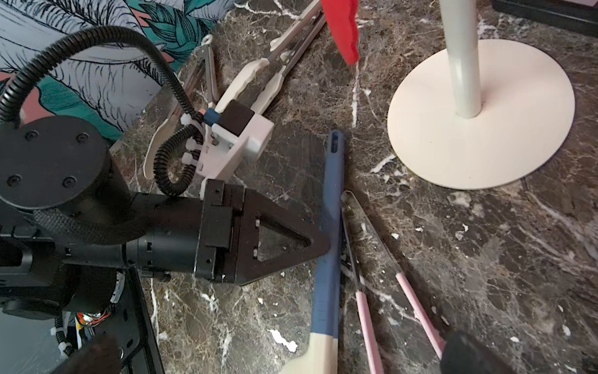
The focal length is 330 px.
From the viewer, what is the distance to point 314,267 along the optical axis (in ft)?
1.051

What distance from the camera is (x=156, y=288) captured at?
408 mm

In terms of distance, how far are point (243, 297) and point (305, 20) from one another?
12.55 inches

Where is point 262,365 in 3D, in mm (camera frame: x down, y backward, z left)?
(152, -312, 35)

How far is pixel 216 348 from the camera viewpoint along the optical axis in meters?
0.341

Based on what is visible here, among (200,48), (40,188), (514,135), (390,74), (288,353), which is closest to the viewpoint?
(40,188)

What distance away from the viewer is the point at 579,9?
0.261 meters

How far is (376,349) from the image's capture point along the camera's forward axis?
0.882 feet

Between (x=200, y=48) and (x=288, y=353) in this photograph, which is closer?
(x=288, y=353)

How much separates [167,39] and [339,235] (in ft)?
1.625

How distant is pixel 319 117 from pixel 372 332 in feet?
0.699

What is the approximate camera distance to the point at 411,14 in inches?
14.44

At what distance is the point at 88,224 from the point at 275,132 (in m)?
0.252

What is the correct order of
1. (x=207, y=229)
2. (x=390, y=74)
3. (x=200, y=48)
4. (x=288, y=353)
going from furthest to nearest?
(x=200, y=48) → (x=390, y=74) → (x=288, y=353) → (x=207, y=229)

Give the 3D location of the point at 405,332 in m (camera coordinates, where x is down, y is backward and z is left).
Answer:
(0.104, -0.268, -0.081)

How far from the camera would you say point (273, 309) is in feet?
1.066

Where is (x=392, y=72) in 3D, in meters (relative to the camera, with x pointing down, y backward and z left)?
(-0.115, -0.353, -0.099)

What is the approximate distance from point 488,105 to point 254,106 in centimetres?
26.6

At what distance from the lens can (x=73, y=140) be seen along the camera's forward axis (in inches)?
6.88

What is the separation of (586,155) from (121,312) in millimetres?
494

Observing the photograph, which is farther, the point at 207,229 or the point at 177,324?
the point at 177,324

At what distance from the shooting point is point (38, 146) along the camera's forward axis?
0.169 meters

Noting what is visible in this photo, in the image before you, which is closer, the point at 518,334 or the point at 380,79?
the point at 518,334
